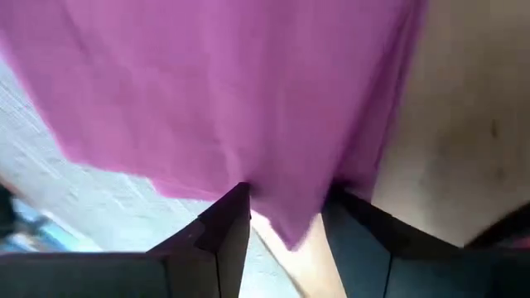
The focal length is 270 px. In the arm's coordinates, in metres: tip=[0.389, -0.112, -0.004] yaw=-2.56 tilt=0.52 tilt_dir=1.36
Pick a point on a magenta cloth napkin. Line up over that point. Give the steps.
Magenta cloth napkin: at (201, 94)
Spot straight below the gripper: (289, 195)
Error right in the image ≈ -0.038 m
Error up in the image ≈ 0.037 m
Image right, in the arm's axes = (cos(yaw), sin(yaw)) = (cos(-2.56), sin(-2.56)) = (-0.836, -0.549)
Image up, in the arm's axes = (-sin(yaw), cos(yaw)) = (0.549, -0.836)
Move = error right · image right + error up · image up = -0.038 · (-0.836, -0.549) + 0.037 · (0.549, -0.836) = (0.052, -0.010) m
Goal = tip + move = (0.389, -0.112) + (0.052, -0.010) = (0.441, -0.122) m
Distance to move = √(0.052² + (-0.010)²) = 0.053 m
Lined up before moving (within 0.02 m)? 0.053 ≥ 0.02, so no
